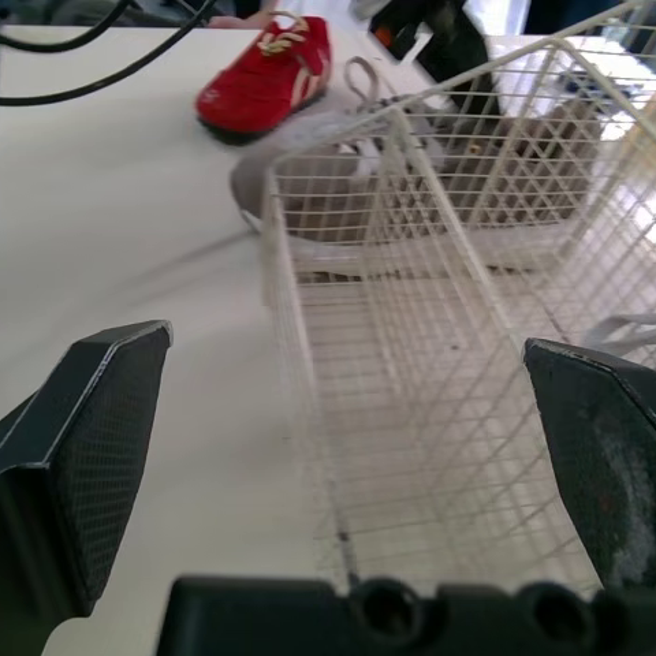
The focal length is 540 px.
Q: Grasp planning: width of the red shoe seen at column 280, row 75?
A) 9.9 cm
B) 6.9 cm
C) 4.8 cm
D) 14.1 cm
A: B) 6.9 cm
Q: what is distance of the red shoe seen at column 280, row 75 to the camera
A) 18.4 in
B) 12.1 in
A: A) 18.4 in
